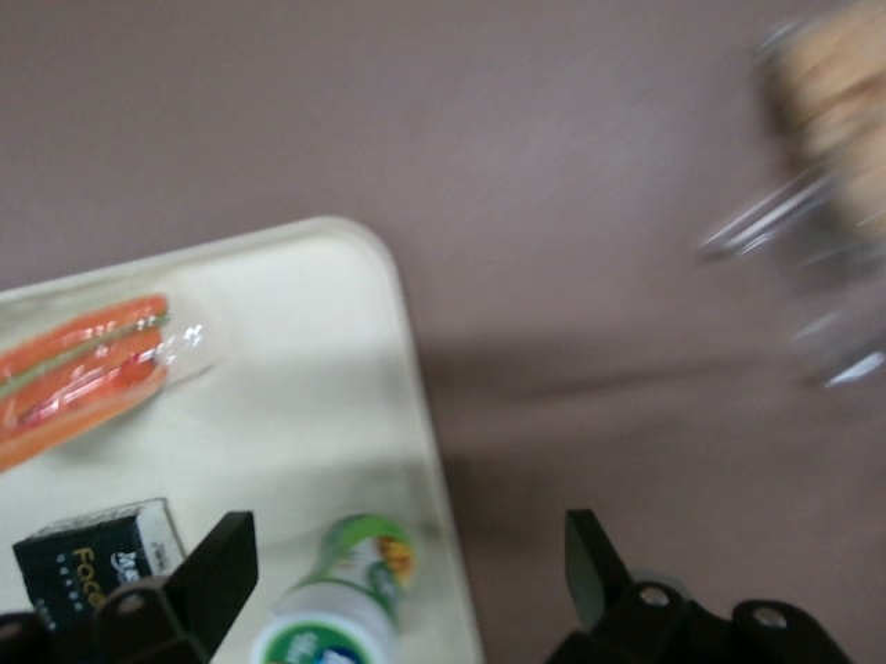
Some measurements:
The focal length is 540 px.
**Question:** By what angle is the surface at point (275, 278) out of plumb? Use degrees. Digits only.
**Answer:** 90

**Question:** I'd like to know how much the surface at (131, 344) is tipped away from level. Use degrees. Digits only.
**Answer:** 78

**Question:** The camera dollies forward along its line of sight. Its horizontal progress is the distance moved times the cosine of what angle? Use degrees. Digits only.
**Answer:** 80

